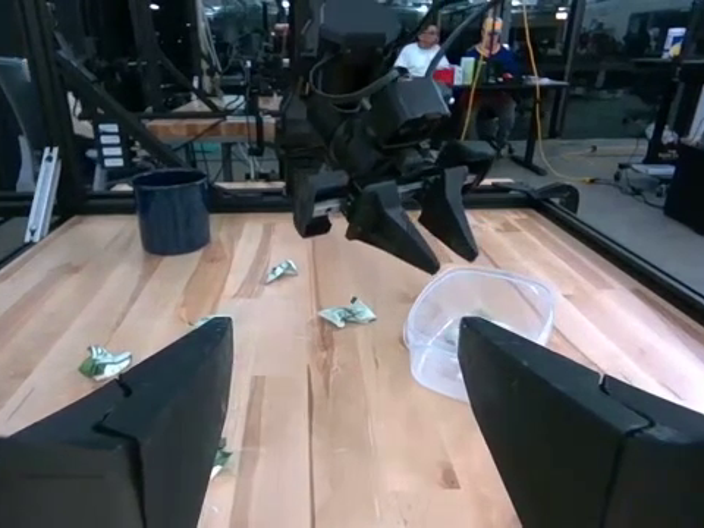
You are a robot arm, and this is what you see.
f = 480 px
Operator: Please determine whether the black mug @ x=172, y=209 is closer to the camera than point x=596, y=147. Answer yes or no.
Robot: yes
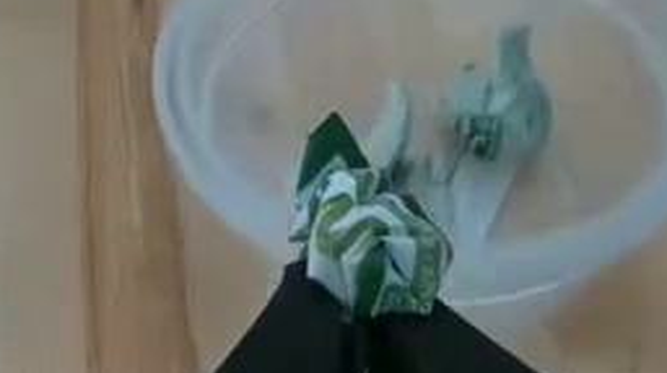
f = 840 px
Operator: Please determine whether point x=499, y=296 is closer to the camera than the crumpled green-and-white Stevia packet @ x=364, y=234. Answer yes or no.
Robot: no
